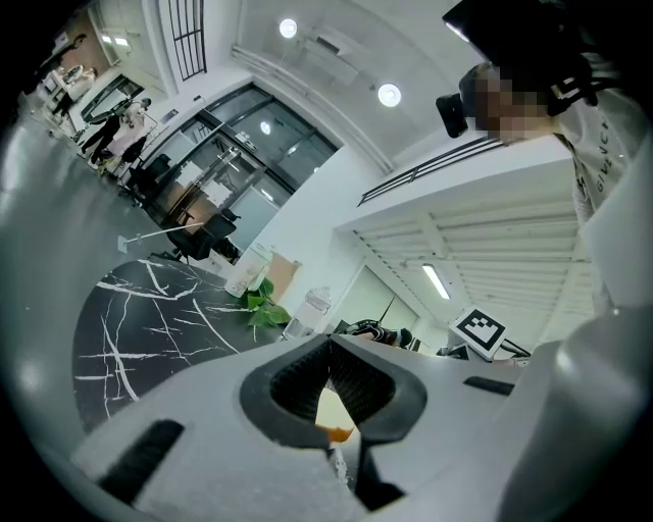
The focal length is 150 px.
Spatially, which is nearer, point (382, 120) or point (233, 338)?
point (233, 338)

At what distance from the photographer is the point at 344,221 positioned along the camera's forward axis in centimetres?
326.0

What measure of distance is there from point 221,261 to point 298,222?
5.553 feet

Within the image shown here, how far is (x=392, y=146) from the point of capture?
336.4 cm

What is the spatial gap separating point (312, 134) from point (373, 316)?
5484mm

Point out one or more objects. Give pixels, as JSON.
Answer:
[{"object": "bread", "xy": [334, 414]}]

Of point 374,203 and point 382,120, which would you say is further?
point 382,120

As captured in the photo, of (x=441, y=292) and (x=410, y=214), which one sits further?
(x=441, y=292)

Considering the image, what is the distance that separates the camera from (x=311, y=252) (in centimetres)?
334.5

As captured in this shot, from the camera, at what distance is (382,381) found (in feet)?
0.188

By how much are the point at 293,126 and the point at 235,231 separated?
3.216 meters

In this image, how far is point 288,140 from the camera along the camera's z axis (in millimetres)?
3337

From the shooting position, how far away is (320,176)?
3.401m

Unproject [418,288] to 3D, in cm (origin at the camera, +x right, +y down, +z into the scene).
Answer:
(267.5, 81.9, 408.5)

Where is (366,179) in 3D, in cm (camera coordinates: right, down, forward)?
(108.1, -219.1, 386.4)

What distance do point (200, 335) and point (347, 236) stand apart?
363.0 centimetres

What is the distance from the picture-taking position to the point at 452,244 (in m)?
2.082

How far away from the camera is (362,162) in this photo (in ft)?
12.548
